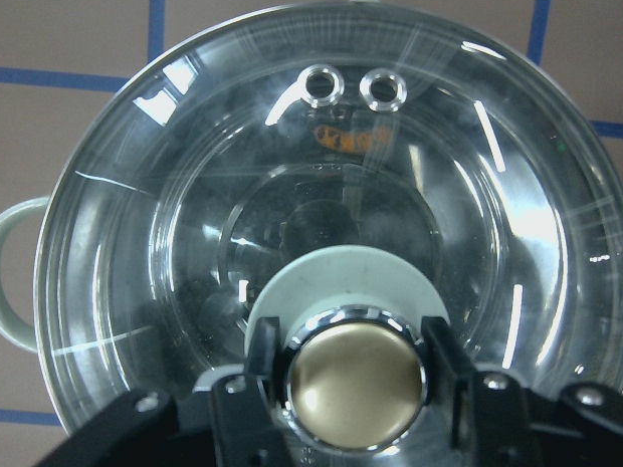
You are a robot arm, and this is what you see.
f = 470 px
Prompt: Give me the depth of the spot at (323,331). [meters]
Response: 0.130 meters

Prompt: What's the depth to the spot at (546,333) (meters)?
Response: 0.193 meters

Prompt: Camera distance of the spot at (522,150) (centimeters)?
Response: 18.4 centimeters

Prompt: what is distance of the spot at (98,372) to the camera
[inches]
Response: 7.7 inches

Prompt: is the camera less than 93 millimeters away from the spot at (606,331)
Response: No

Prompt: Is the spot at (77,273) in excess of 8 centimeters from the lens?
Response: Yes

